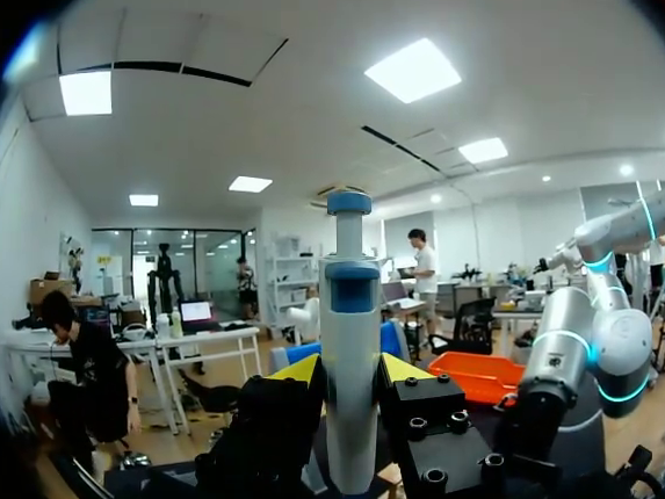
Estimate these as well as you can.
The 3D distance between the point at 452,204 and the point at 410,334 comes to 3.39 meters.
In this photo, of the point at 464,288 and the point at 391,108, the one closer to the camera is the point at 391,108.
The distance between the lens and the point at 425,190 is 4.12 meters.
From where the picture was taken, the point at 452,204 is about 4.90 meters away.
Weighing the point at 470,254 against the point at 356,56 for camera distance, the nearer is the point at 356,56.
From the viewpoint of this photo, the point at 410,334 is 2.76 meters away.
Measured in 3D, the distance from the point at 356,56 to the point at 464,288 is 3.75 meters.
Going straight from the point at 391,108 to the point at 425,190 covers 2.38 meters.
